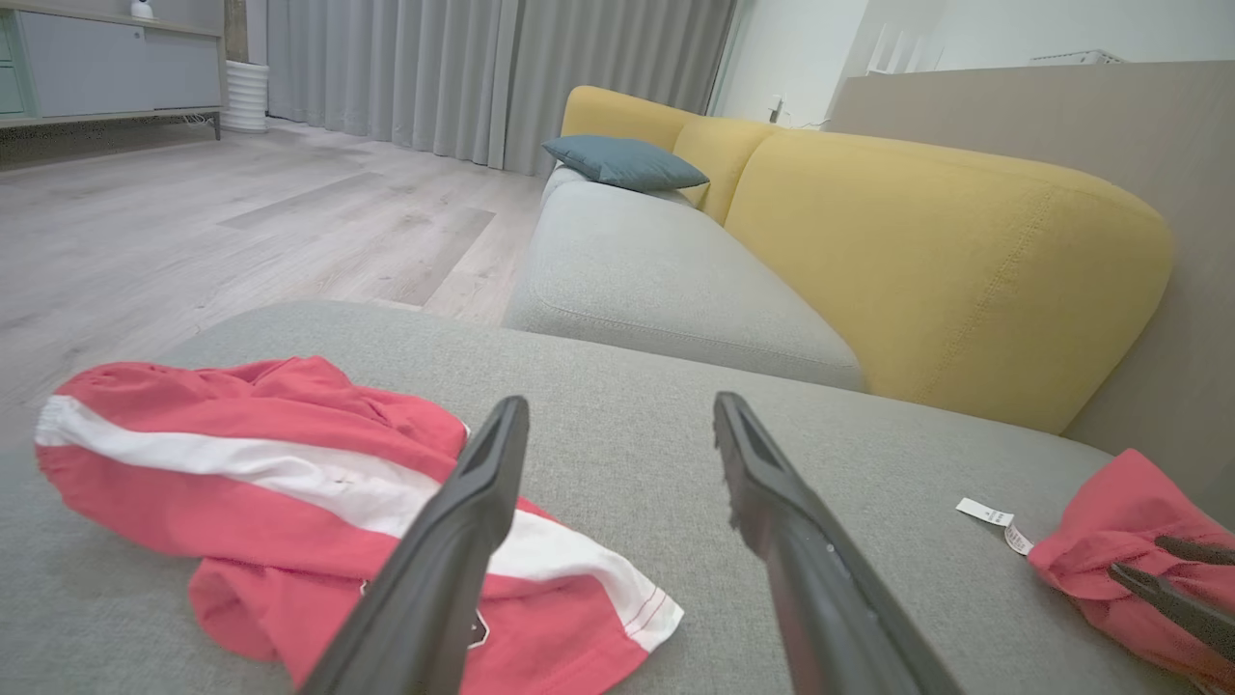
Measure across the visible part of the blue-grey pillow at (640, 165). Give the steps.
True span ≈ 64.6 cm
Edges: (543, 145), (708, 180)
Apparent span = √((708 - 543)² + (180 - 145)²) = 169 px
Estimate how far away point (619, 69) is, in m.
3.263
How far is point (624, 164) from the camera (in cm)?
161.5
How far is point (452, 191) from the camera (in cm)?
250.0
